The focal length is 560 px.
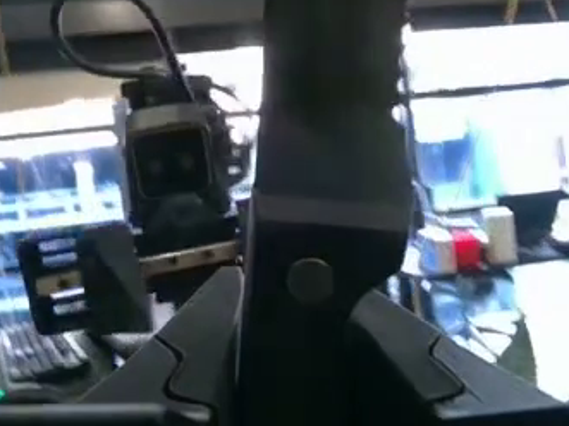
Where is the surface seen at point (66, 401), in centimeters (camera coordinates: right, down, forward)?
(-36.5, 31.4, 90.6)

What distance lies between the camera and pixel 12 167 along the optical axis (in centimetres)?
333.0

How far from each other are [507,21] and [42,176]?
10.970 ft

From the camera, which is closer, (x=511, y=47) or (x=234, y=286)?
(x=234, y=286)

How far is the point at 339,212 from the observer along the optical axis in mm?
75

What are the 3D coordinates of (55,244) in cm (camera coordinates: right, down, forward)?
(-12.8, 1.8, 30.0)

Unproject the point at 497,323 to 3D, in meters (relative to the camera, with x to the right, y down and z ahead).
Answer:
(1.308, 0.683, 3.596)

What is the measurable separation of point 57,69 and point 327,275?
3.711 meters

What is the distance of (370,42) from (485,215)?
100.48 inches

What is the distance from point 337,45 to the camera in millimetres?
72

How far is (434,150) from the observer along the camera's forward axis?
13.183ft

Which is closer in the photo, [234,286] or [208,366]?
[208,366]

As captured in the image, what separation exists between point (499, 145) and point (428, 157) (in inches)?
20.92

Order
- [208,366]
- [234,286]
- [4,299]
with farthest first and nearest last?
1. [4,299]
2. [234,286]
3. [208,366]

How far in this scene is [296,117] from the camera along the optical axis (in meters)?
0.074

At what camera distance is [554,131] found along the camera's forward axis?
4167mm

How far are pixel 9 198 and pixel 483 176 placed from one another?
10.578ft

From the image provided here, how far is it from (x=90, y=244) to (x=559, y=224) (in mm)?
2993

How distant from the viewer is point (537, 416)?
43 millimetres

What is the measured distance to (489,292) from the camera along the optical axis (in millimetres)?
3539

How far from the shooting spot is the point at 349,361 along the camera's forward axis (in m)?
0.080

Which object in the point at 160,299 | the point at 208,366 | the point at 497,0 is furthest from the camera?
the point at 497,0

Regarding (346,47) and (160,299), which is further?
(160,299)
